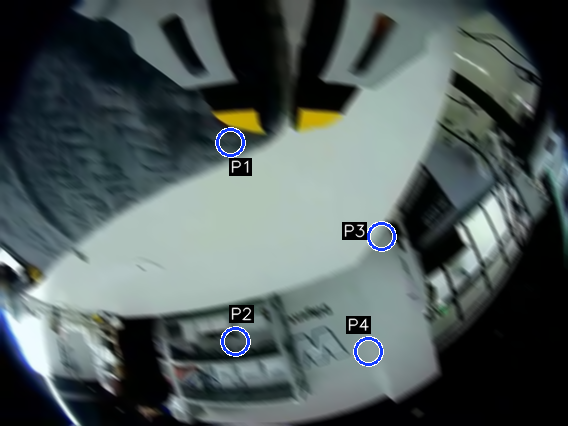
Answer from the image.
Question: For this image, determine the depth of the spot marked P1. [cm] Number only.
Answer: 12.2

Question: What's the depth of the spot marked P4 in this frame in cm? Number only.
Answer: 163.5

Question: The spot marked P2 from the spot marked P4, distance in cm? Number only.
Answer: 174.0

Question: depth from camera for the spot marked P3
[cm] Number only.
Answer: 217.3

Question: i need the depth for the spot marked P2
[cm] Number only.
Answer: 208.8

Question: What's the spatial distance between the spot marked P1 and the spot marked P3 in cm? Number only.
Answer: 246.8

